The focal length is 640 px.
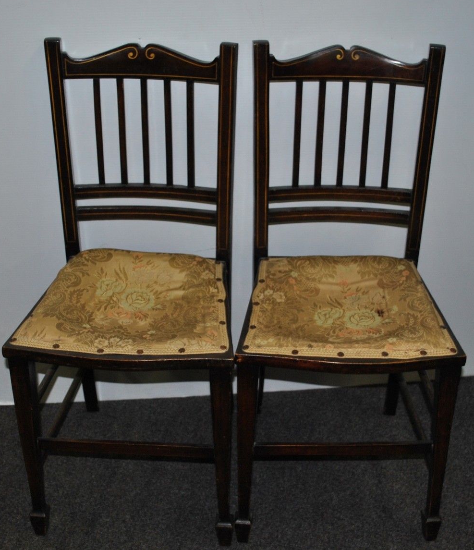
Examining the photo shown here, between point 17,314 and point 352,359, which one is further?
point 17,314

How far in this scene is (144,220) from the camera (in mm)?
1606

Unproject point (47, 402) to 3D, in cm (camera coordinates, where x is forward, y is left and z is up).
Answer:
(187, 55, -37)

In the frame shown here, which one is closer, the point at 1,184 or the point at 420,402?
the point at 1,184

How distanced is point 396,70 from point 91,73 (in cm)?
66

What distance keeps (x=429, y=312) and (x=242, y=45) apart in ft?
2.40

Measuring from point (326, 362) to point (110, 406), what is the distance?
0.84 m

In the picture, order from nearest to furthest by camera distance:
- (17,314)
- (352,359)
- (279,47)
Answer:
(352,359)
(279,47)
(17,314)

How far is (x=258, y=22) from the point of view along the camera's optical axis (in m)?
1.45

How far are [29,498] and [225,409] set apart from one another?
0.61 metres

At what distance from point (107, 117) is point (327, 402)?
1.00 m

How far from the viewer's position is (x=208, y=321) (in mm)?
1343

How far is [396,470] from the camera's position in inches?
64.8

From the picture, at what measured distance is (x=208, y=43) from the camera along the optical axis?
4.81ft

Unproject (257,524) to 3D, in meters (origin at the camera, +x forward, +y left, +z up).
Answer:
(1.51, -0.05, -0.59)

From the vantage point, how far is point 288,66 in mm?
1396

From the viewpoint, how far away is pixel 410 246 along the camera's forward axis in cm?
153

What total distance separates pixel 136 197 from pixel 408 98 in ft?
2.27

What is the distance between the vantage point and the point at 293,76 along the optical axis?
1403mm

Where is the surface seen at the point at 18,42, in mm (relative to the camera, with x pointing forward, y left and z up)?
(1442, 489, 518)

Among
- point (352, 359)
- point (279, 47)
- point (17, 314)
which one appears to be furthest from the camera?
point (17, 314)

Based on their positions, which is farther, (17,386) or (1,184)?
(1,184)

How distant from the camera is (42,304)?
138cm
